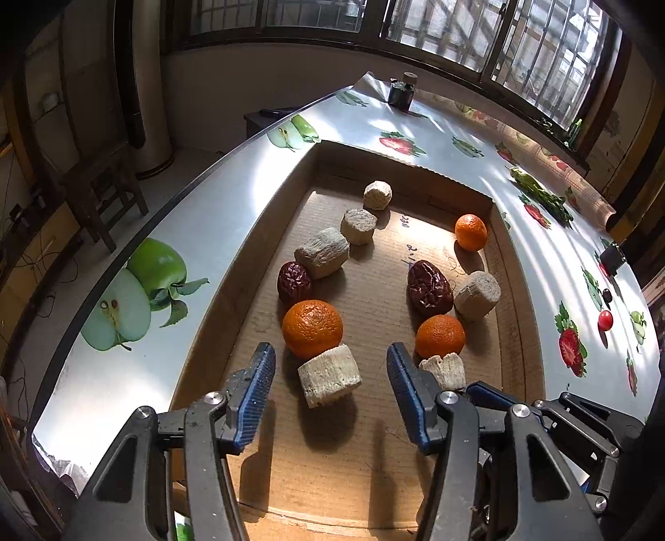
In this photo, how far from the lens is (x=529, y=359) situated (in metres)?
0.14

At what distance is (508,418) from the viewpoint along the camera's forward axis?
64 millimetres

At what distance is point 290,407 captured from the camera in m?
0.13

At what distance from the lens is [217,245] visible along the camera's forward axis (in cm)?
17.8

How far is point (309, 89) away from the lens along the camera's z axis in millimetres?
1052

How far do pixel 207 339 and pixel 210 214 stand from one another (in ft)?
0.36

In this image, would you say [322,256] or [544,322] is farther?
[544,322]

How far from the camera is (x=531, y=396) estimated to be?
121 mm

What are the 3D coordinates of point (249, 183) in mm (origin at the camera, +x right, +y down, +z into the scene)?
(-74, -88, 212)

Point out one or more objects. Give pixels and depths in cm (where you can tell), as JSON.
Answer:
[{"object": "red cherry tomato", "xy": [605, 321]}, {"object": "shallow cardboard tray", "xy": [270, 212], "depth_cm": 16.9}, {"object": "red date", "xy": [294, 282], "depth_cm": 15.2}, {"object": "corn chunk", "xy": [329, 377], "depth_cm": 11.4}, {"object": "small dark jar", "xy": [400, 94], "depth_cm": 45.8}, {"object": "fruit-print cloth", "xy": [540, 250], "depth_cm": 26.6}]

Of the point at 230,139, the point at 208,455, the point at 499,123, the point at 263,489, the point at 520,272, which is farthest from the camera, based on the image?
the point at 230,139

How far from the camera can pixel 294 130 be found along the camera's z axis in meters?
0.28

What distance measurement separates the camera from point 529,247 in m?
0.26

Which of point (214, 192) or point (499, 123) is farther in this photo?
point (499, 123)

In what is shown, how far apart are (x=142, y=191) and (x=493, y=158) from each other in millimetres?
1811

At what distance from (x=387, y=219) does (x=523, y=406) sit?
0.19 metres

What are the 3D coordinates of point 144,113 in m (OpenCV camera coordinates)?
(-1.155, -1.026, 0.994)

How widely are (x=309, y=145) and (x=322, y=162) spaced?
0.215 ft
